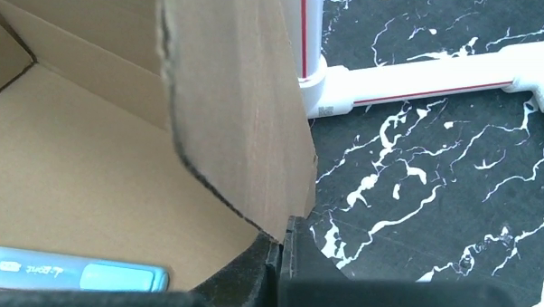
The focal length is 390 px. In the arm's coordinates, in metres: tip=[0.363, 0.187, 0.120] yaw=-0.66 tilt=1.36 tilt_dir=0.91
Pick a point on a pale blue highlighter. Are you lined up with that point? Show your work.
Pale blue highlighter: pixel (2, 267)
Spot straight below the gripper: (290, 285)
Error right in the picture: about -0.170 m
Error up in the picture: about 0.009 m
Picture right, in the arm's axes = (cos(yaw), sin(yaw)) = (cos(-0.66), sin(-0.66)) = (0.790, -0.613)
Picture up, in the arm's axes = (-sin(yaw), cos(yaw)) = (0.613, 0.790)
Move = error right * picture right + error up * picture up = -0.170 * (0.790, -0.613) + 0.009 * (0.613, 0.790) = (-0.129, 0.111) m
Goal = tip + move = (0.363, 0.187) + (-0.129, 0.111) = (0.234, 0.298) m
Length of the move = sqrt((-0.129)^2 + 0.111^2) = 0.170 m
Lined up (within 0.02 m)? 0.170 >= 0.02, so no
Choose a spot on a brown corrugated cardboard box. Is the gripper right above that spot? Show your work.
Brown corrugated cardboard box: pixel (55, 172)
Spot straight below the gripper: (290, 285)
Error right in the picture: about -0.164 m
Error up in the picture: about 0.078 m
Picture right, in the arm's axes = (cos(yaw), sin(yaw)) = (cos(-0.66), sin(-0.66)) = (0.790, -0.613)
Picture up, in the arm's axes = (-sin(yaw), cos(yaw)) = (0.613, 0.790)
Move = error right * picture right + error up * picture up = -0.164 * (0.790, -0.613) + 0.078 * (0.613, 0.790) = (-0.082, 0.162) m
Goal = tip + move = (0.363, 0.187) + (-0.082, 0.162) = (0.281, 0.349) m
Length of the move = sqrt((-0.082)^2 + 0.162^2) = 0.182 m
Lined up (within 0.02 m)? 0.182 >= 0.02, so no
